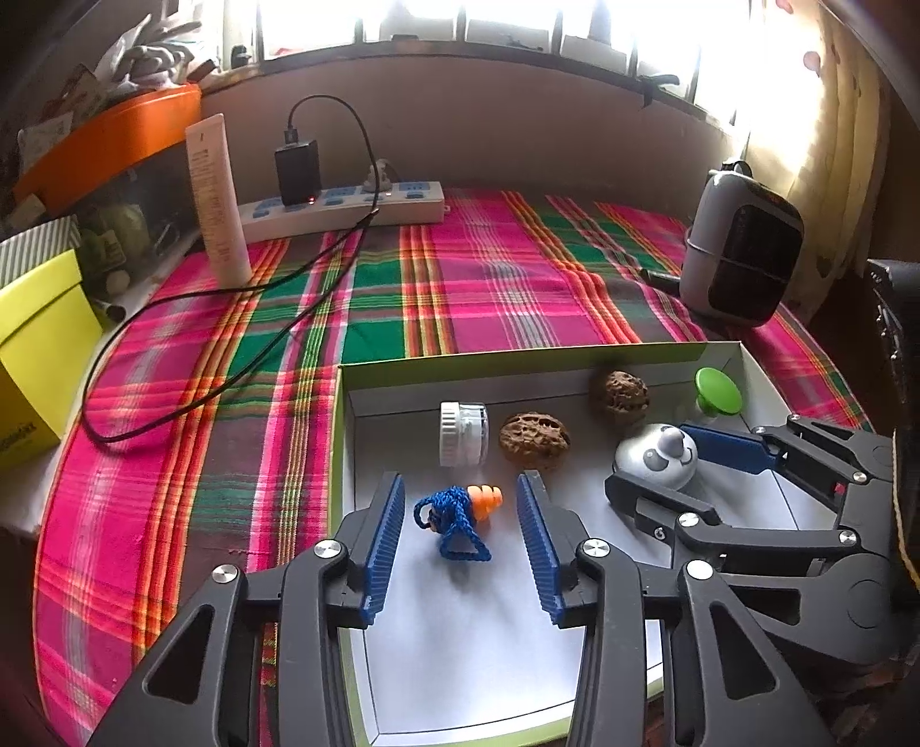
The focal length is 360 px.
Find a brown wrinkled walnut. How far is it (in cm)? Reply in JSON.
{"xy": [532, 439], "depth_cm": 13.7}
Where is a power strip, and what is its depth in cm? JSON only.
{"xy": [337, 208], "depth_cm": 29.8}
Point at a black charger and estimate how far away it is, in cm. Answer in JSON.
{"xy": [298, 159], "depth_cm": 27.3}
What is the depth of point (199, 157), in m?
0.162
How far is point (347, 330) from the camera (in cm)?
21.1
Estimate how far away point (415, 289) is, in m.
0.243
